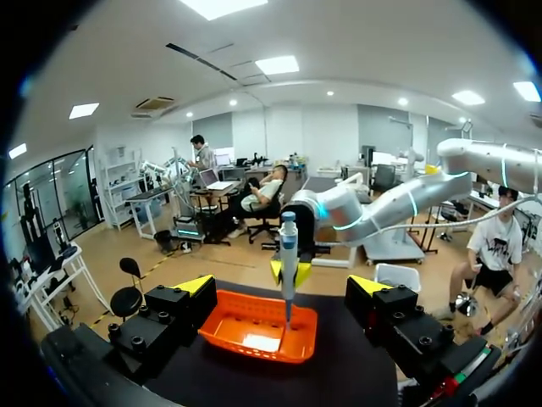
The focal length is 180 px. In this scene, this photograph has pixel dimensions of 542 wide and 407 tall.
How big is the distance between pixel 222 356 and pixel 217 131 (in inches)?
231.53

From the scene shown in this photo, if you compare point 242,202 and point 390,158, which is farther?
point 390,158

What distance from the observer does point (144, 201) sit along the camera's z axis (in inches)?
85.66

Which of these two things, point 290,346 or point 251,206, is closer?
point 290,346

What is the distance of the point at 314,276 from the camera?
5.663 ft

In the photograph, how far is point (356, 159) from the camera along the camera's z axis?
460.1 centimetres

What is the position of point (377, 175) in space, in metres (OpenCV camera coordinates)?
(2.096, -0.791, 3.400)

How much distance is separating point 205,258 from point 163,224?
1817mm

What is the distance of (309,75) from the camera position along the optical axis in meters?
2.62

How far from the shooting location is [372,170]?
4.12 m

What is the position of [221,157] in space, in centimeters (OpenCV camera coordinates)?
(-180.6, -170.3, 522.0)

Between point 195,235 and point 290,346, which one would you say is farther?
point 195,235

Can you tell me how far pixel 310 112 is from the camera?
439.5 cm

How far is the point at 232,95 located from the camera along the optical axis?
3.27m

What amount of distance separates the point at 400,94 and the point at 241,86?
3378 millimetres

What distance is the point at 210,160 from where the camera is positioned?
109.57 inches

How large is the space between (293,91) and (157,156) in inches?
161.37

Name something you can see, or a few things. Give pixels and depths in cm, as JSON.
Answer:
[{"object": "basket", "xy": [259, 330], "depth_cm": 42.5}, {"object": "pipette", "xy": [289, 254], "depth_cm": 23.9}]
